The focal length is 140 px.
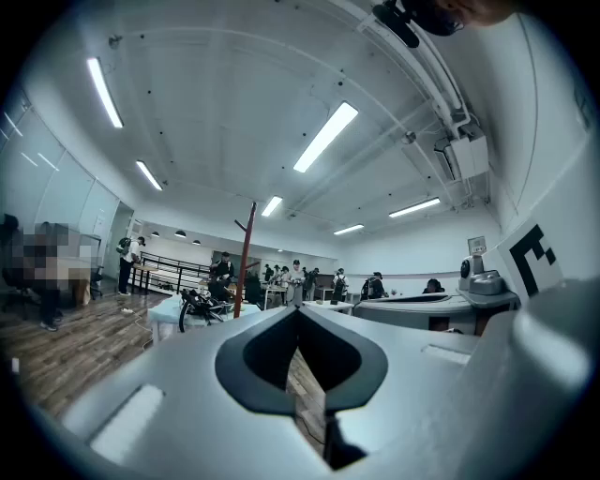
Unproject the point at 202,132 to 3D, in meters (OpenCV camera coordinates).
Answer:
(-1.974, -2.119, 2.120)

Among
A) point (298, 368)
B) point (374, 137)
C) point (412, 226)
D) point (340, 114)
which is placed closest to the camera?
point (340, 114)

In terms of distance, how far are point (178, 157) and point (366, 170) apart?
457.8cm

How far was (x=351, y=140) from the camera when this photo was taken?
6.984 ft

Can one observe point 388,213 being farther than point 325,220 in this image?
No

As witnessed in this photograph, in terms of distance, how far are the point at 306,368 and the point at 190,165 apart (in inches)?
198.89

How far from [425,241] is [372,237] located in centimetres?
191.1

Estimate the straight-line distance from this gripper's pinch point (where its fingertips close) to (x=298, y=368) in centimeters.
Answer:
221.8

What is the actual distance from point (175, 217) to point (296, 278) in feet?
13.77

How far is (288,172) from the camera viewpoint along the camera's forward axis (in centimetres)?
319.8

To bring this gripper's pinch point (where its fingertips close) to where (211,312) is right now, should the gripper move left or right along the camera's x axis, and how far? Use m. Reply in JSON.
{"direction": "left", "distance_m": 0.816}

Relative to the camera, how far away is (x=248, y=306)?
1.82m

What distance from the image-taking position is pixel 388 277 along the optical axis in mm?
4169

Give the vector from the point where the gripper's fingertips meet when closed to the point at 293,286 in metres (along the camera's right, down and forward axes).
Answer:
(-0.160, 1.186, 3.344)

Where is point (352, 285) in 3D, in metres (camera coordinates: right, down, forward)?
(2.099, 1.942, 5.348)

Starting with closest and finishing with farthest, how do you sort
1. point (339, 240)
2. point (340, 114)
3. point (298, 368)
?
1. point (340, 114)
2. point (298, 368)
3. point (339, 240)

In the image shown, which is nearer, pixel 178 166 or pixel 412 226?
pixel 178 166

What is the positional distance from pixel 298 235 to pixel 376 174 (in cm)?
358.4

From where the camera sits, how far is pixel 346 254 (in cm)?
599.6

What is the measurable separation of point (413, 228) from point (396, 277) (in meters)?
1.70

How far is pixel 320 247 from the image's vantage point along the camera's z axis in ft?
19.60

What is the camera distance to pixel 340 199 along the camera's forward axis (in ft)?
12.54

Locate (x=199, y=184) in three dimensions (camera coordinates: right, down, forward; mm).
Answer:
(-3244, -1719, 3842)

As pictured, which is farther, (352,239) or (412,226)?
(352,239)

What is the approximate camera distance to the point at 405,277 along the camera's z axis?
370.4cm

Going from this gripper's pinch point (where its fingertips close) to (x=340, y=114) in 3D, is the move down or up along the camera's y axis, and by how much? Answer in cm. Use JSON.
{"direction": "up", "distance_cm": 129.2}

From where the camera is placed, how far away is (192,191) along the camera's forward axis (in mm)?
3881
